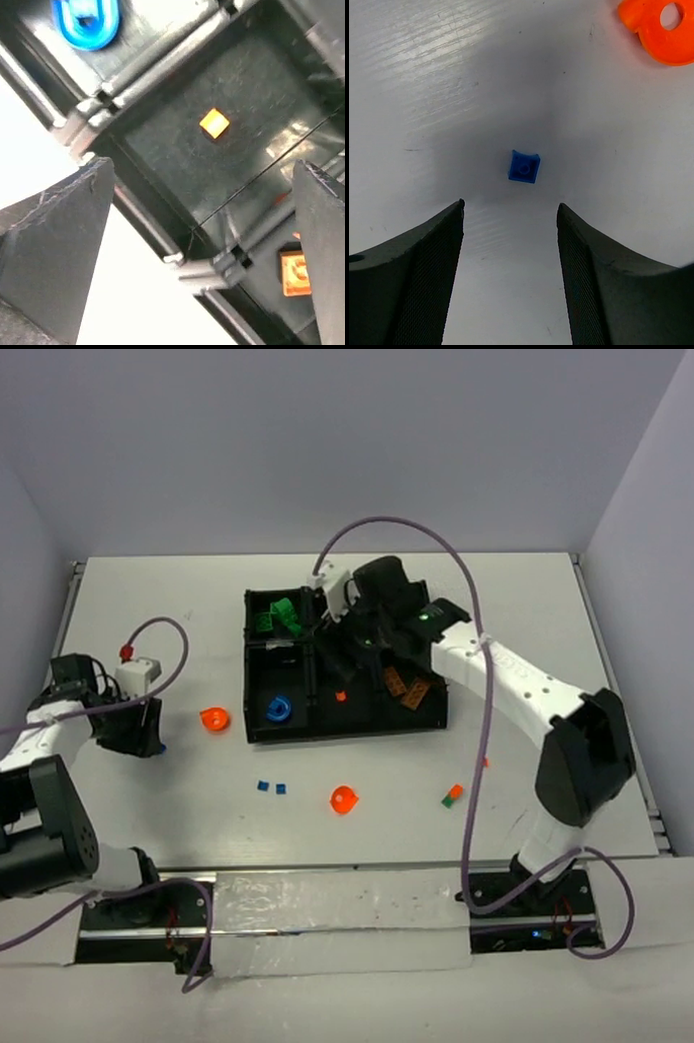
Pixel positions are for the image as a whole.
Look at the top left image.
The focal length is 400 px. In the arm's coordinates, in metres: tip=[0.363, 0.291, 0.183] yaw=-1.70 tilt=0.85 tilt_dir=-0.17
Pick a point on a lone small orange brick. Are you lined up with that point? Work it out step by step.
Lone small orange brick: pixel (213, 123)
Going straight down, the gripper lands at: (202, 136)
Error right in the picture ≈ 0.008 m
Error up in the picture ≈ 0.011 m
Picture right, in the arm's axes = (cos(yaw), sin(yaw)) = (cos(-1.70), sin(-1.70)) = (-0.129, -0.992)
Picture up, in the arm's axes = (-sin(yaw), cos(yaw)) = (0.992, -0.129)
Move = error right × picture right + error up × picture up = 0.008 × (-0.129, -0.992) + 0.011 × (0.992, -0.129) = (0.010, -0.009) m
Goal = tip + move = (0.363, 0.291) + (0.010, -0.009) = (0.373, 0.282) m
Distance to move = √(0.010² + (-0.009)²) = 0.013 m
Lined up (within 0.02 m)? 0.013 < 0.02, so yes
